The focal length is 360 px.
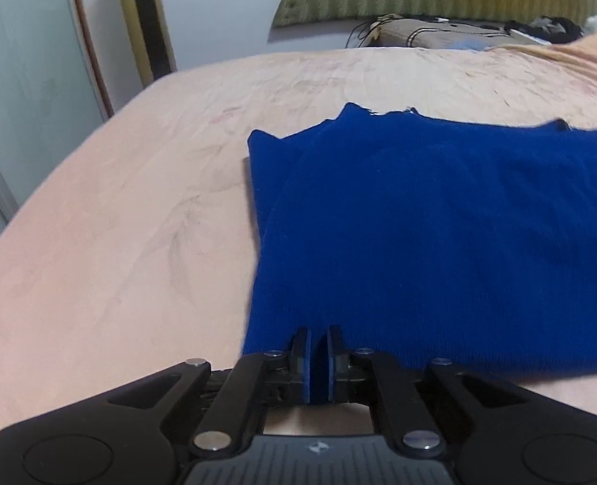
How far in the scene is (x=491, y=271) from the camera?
0.157 meters

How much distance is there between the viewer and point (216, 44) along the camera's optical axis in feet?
4.065

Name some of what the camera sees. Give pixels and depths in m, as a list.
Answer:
- pink bed sheet [107, 243]: 0.241 m
- small dark blue knit garment [464, 239]: 0.175 m

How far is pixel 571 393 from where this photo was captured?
11.6cm

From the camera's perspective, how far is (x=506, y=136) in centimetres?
27.4

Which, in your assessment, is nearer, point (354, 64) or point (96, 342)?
point (96, 342)

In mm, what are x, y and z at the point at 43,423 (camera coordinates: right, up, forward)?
(-56, -38, 54)

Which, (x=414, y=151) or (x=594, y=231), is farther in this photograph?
(x=414, y=151)

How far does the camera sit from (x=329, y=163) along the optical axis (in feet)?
0.804

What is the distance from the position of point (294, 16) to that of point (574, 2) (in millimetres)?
1545

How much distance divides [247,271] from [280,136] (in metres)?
0.176

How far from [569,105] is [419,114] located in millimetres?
271

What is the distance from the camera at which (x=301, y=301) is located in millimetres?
157

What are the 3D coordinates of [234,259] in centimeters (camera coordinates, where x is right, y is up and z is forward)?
(-3.9, -1.0, 21.3)

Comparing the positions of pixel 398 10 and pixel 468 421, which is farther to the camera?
pixel 398 10

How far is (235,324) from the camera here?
17.7cm

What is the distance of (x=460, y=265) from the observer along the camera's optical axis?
0.534 feet

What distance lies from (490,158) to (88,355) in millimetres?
299
